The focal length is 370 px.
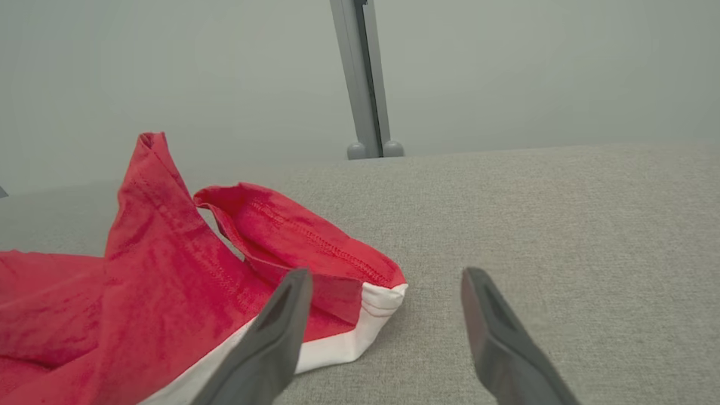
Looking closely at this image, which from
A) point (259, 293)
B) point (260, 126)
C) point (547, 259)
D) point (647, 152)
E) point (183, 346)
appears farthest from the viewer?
point (260, 126)

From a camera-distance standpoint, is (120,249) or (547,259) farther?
(547,259)

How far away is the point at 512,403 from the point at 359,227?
9.14 inches

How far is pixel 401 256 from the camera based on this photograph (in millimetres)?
257

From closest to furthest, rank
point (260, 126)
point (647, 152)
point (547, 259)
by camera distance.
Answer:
point (547, 259), point (647, 152), point (260, 126)

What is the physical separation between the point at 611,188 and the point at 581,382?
0.193m

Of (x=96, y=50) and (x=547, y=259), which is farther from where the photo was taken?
(x=96, y=50)

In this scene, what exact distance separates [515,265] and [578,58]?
0.510 m

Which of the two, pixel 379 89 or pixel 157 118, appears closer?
pixel 379 89

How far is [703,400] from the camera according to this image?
148mm

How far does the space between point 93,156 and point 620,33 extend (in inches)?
41.48

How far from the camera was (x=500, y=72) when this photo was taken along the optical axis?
0.626 meters

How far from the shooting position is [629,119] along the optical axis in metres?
0.627

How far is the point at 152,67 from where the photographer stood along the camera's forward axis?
2.389ft

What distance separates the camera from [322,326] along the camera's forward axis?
202 mm

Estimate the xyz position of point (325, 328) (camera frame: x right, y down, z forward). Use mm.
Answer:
(-20, 70, 201)

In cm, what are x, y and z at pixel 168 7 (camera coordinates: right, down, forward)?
(-31.8, -32.2, 66.4)

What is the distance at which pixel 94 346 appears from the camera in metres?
0.192

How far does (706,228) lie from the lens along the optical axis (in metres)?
0.238

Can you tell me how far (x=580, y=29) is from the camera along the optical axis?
0.569 m

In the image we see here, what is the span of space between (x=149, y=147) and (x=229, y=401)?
19.4 cm

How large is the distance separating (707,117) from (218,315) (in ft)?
2.620

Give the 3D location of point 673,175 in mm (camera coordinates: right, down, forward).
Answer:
(265, -24, 301)
